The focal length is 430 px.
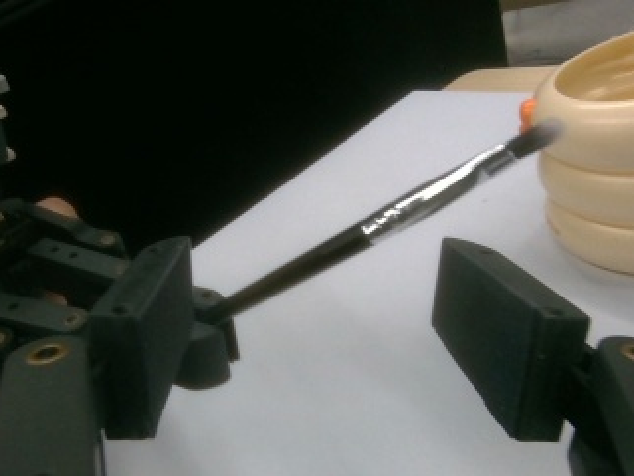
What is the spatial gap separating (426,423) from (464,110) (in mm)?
360

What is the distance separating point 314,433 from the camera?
0.242m

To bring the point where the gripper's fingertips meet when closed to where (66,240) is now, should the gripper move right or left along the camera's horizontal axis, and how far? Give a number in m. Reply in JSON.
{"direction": "left", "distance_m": 0.098}

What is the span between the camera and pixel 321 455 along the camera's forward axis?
23.1cm

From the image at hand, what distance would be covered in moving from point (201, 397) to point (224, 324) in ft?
0.634

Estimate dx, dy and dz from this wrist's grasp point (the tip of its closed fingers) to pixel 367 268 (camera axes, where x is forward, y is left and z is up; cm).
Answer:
(22.3, -4.0, -1.7)

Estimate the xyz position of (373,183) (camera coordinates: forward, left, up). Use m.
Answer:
(0.434, -0.054, 0.054)

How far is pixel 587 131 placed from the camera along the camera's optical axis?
0.210m

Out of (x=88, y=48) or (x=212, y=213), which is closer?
(x=88, y=48)

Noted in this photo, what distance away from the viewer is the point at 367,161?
476mm

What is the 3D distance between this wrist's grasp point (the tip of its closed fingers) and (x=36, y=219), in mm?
124

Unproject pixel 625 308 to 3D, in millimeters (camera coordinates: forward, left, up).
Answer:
(235, -156, -36)

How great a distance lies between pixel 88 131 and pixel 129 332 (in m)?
0.753

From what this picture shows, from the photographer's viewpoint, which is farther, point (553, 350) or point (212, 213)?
point (212, 213)

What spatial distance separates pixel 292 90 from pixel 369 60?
0.834 feet

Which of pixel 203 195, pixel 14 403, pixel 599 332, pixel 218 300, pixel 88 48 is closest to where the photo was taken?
pixel 14 403

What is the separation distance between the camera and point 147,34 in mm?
731

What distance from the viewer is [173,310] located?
0.281ft

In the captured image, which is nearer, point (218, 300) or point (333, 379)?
point (218, 300)

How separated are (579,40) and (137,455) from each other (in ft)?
8.280

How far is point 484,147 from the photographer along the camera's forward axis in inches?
15.99

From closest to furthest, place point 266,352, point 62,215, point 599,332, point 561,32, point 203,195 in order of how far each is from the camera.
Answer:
point 62,215, point 599,332, point 266,352, point 203,195, point 561,32

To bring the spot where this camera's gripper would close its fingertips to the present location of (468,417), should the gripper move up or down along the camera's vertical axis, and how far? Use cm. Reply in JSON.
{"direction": "down", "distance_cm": 8.2}

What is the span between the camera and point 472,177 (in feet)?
0.260

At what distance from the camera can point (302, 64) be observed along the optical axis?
0.954 m

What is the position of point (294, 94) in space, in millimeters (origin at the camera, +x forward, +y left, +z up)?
(952, 52, 318)

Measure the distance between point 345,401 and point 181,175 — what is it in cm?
66.5
